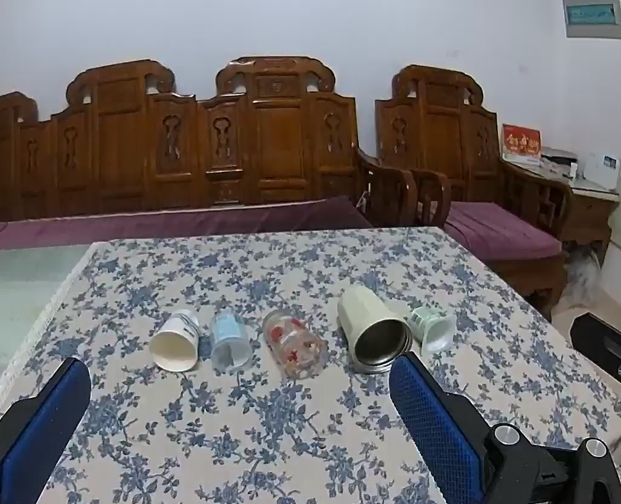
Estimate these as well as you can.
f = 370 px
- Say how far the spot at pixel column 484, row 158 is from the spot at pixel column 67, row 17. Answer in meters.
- 2.16 meters
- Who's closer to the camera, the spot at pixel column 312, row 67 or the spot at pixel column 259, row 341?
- the spot at pixel column 259, row 341
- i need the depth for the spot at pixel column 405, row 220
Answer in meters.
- 1.13 meters
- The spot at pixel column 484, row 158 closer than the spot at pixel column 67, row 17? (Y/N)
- N
